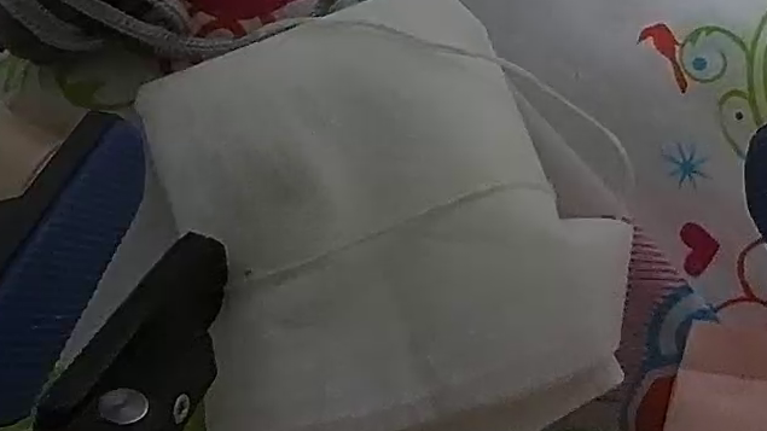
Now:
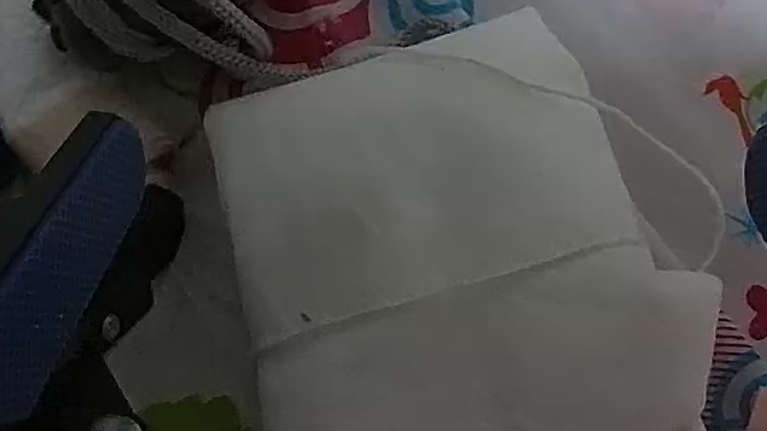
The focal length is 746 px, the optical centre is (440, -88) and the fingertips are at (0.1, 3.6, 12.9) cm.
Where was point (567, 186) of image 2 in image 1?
[472, 138]
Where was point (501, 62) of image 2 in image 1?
[407, 25]
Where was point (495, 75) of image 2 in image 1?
[400, 37]
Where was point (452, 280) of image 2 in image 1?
[363, 230]
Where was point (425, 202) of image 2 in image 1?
[338, 159]
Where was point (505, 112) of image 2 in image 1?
[410, 72]
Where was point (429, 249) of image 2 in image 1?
[343, 203]
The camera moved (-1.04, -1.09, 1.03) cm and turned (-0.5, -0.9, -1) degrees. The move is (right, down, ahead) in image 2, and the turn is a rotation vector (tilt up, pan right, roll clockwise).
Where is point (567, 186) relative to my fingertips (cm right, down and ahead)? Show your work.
Same point in image 1: (472, 138)
Lens distortion: too large to triangulate
Depth by eye ≈ 11.7 cm
Right of the camera ≈ 2.1 cm
Down from the camera ≈ 4.6 cm
Offset = (right, down, depth) - fingertips = (2.1, 4.6, 11.7) - (0.1, 3.6, 12.9) = (2.0, 1.0, -1.2) cm
Would the fingertips close on that exact spot? yes
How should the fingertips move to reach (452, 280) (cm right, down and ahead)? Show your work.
Same point in image 1: (363, 230)
Lens distortion: too large to triangulate
Depth by eye ≈ 10.7 cm
Right of the camera ≈ 0.2 cm
Down from the camera ≈ 5.8 cm
Offset = (right, down, depth) - fingertips = (0.2, 5.8, 10.7) - (0.1, 3.6, 12.9) = (0.1, 2.2, -2.2) cm
Would the fingertips close on that exact spot? maybe
